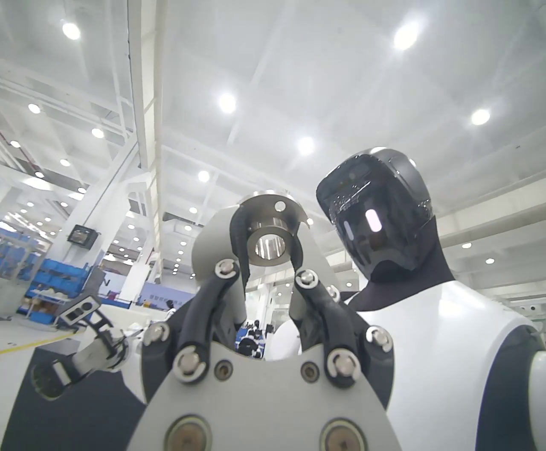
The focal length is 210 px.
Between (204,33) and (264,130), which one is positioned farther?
(264,130)

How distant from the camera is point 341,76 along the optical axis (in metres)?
3.846

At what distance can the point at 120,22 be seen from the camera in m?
3.219

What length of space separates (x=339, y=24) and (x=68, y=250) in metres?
7.981

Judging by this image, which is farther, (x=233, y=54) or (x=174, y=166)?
(x=174, y=166)

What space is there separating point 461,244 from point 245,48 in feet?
25.788

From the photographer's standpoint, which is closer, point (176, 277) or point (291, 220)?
point (291, 220)

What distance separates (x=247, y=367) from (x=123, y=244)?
29.716 feet

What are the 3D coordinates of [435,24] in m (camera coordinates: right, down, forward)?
(2.817, -3.398, 2.958)

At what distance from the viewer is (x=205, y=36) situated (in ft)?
12.026

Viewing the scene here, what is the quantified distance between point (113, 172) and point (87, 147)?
1.313m

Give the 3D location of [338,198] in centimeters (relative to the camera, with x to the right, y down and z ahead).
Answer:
(13.3, -5.6, 37.8)

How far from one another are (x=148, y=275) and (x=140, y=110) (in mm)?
5454

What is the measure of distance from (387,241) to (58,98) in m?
7.189

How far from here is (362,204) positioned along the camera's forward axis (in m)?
0.346

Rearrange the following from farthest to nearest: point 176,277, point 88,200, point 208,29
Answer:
1. point 176,277
2. point 88,200
3. point 208,29

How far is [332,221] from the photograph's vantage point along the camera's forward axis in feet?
1.340

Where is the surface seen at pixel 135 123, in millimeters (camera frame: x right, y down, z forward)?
(-2996, -2403, 4518)

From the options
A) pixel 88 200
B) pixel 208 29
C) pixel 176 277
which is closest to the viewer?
pixel 208 29

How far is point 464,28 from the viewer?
2.865 m

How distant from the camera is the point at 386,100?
400.6cm

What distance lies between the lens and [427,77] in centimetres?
357.2

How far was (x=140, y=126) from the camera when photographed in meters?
4.609
